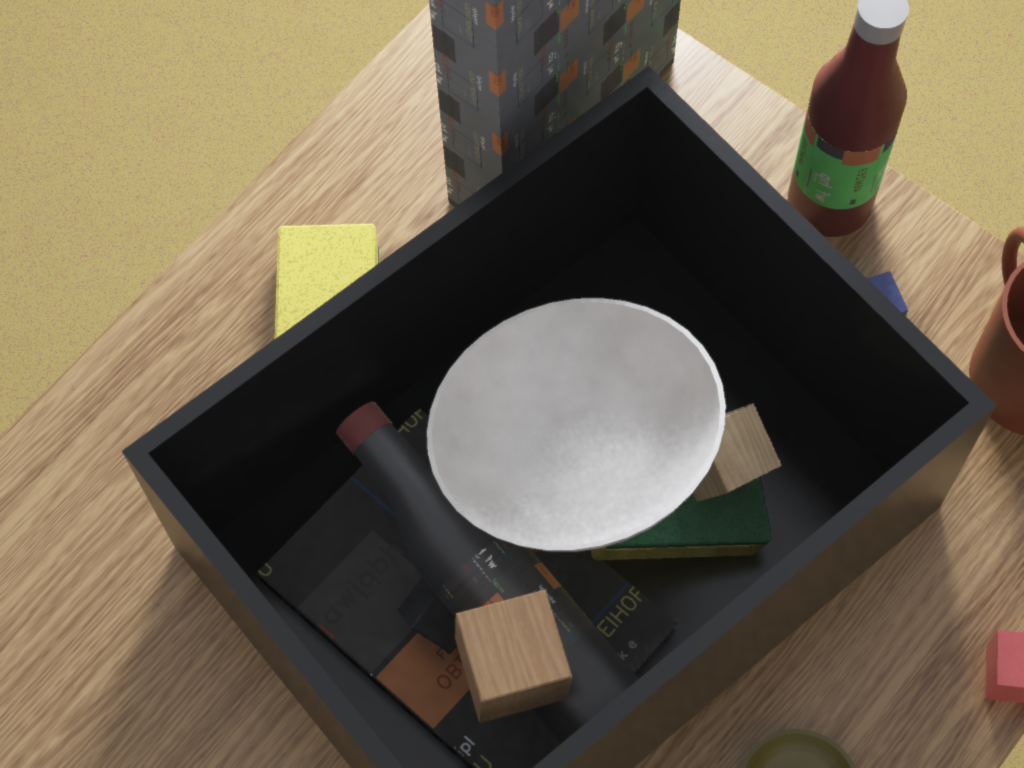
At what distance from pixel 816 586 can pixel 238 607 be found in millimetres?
341

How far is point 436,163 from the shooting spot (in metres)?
1.35

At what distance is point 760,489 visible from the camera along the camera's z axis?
47.72 inches

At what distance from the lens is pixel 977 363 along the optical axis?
125.1cm

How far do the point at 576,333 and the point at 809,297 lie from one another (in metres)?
0.15

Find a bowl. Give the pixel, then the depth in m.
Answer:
(576, 424), 1.158 m

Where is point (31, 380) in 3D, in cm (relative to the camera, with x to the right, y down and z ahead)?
(-55.5, -0.4, 219.1)

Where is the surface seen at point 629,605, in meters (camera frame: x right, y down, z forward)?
(0.074, 0.139, 1.194)

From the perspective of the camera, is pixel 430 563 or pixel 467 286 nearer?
pixel 430 563

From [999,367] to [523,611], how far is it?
1.229 feet

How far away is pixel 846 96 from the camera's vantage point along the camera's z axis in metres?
1.18

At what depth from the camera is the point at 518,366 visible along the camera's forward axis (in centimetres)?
116.9

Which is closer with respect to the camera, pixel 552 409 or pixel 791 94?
pixel 552 409

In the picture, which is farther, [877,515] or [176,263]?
[176,263]

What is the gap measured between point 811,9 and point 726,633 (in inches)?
58.89

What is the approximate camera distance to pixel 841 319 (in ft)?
3.79

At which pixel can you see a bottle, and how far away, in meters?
[851, 123], 1.189 meters

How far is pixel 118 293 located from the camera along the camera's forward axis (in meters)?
2.23

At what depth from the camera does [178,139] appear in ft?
7.61
